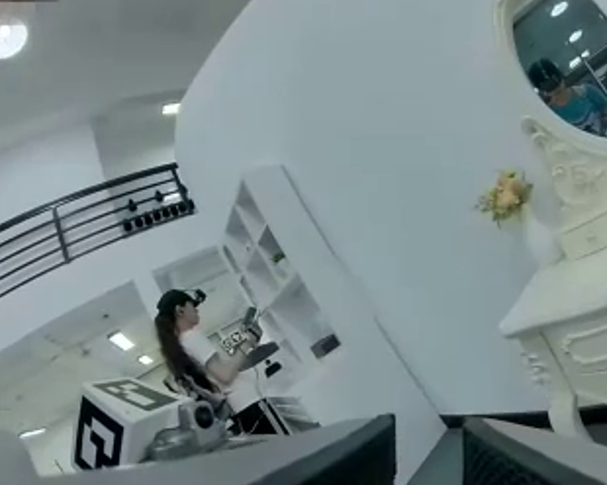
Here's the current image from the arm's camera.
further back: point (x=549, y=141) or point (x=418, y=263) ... Point (x=418, y=263).
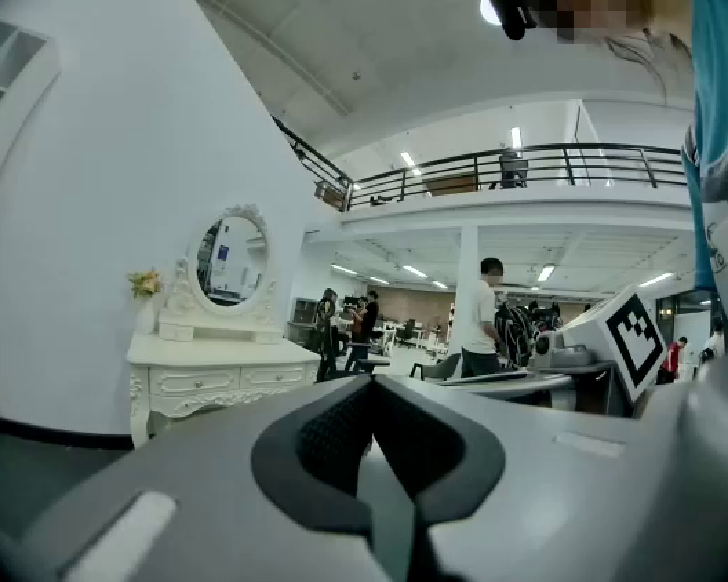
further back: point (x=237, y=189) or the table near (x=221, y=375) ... Point (x=237, y=189).
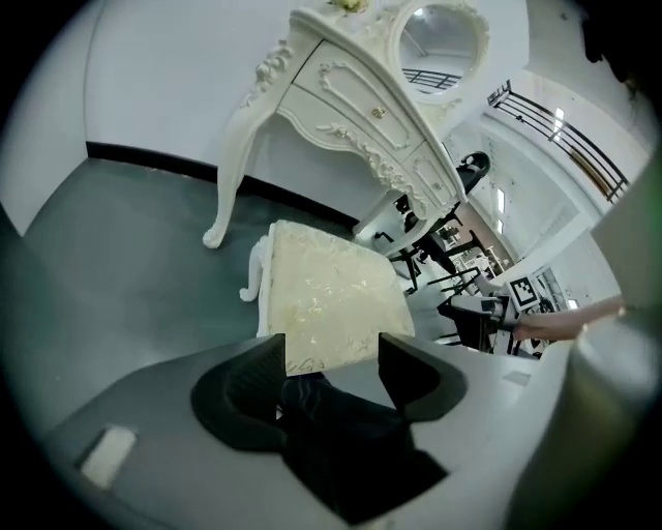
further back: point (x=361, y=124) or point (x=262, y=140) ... Point (x=262, y=140).
